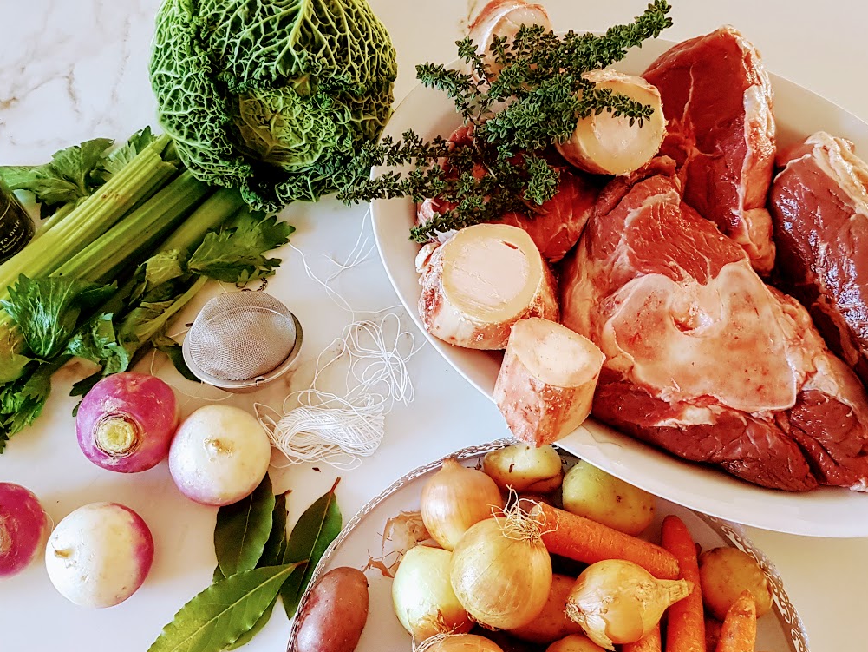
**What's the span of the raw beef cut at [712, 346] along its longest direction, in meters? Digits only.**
0.221

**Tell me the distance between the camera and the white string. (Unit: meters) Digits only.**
0.625

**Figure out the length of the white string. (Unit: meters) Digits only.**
0.176

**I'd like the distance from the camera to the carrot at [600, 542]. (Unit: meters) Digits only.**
0.524

